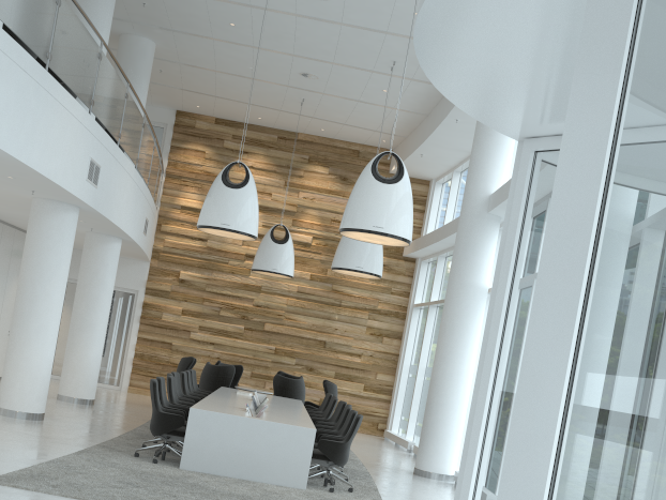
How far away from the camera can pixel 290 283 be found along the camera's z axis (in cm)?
2245

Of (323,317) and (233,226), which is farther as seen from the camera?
(323,317)

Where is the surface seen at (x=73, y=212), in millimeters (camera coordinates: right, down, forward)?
(-3677, -516, 13645)

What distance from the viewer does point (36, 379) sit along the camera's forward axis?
1326 centimetres

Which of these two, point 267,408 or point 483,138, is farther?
point 483,138

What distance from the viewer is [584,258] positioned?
284 cm

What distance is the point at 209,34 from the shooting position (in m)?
16.9

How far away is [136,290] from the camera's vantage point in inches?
884

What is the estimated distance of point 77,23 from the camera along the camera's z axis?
11.9m

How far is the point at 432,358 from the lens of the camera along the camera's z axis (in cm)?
2010

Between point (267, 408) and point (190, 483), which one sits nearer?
point (190, 483)

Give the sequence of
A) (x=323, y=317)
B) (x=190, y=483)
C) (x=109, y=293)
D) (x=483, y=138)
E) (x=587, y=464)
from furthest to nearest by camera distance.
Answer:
1. (x=323, y=317)
2. (x=109, y=293)
3. (x=483, y=138)
4. (x=190, y=483)
5. (x=587, y=464)

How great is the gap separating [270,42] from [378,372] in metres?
8.70

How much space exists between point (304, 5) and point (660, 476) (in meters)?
13.0

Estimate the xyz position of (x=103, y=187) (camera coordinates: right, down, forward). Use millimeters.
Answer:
(-3334, -884, 14035)

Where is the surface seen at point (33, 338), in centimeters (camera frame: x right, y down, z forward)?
(-419, 124, 1326)

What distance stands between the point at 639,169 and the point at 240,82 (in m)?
17.2

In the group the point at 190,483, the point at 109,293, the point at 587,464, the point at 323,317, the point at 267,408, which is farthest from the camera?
the point at 323,317

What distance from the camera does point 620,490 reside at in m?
2.61

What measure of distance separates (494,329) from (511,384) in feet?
1.21

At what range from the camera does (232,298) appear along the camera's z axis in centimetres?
2238

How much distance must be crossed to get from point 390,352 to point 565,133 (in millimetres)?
19528

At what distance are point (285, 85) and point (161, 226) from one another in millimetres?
5304
